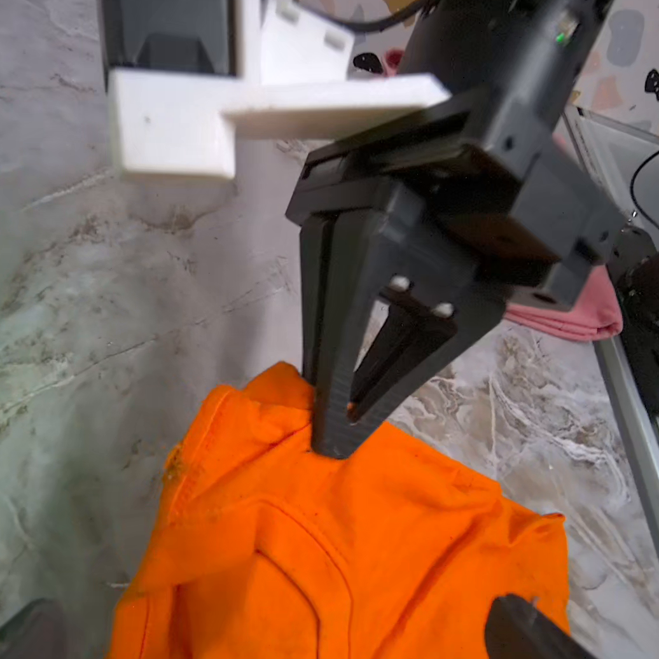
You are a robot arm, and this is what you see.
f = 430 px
Q1. The gripper needs to line up with the orange t-shirt at (323, 575); what side-to-side move does that take?
A1. right 1.5 cm

Q2. How much more must the gripper move forward for its fingers to be level with the orange t-shirt at (323, 575)?
A: 2.8 cm
B: 1.7 cm
C: 4.8 cm
D: 1.0 cm
A2. C: 4.8 cm

